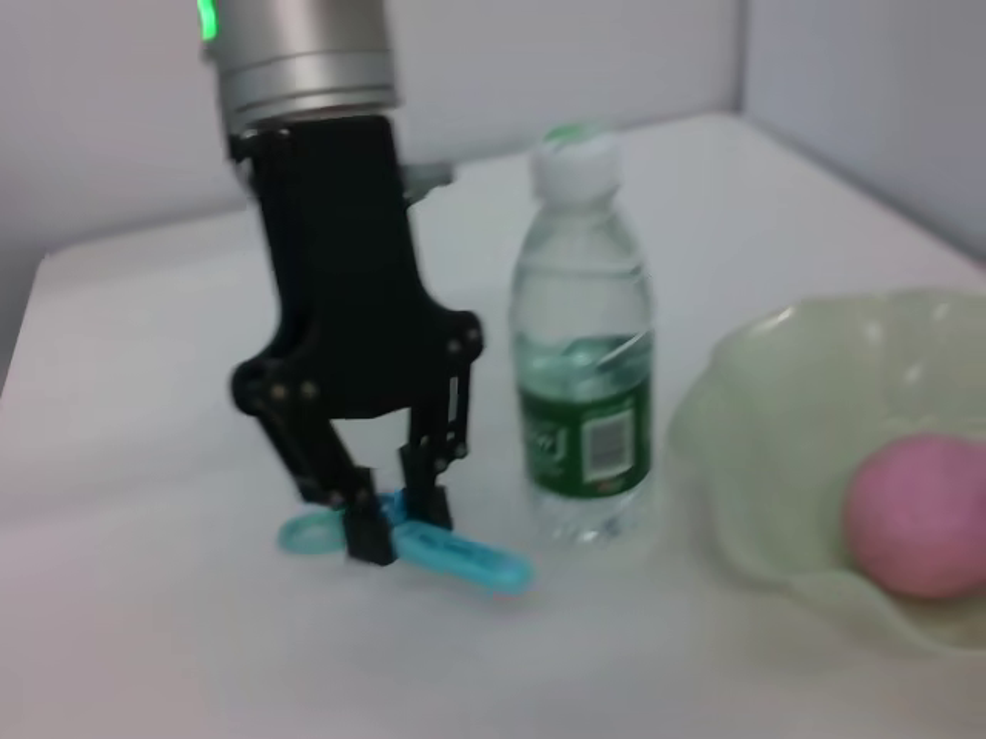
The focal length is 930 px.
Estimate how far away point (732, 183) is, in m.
0.724
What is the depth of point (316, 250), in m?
0.298
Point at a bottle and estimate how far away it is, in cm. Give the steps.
Location: (580, 307)
Edges: (512, 334), (652, 334)
Apparent size = 652 - 512 = 140 px
True size: about 5.6 cm
Depth = focal length * true size / apparent size = 930 * 5.6 / 140 = 37.2 cm
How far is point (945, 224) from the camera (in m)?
0.624
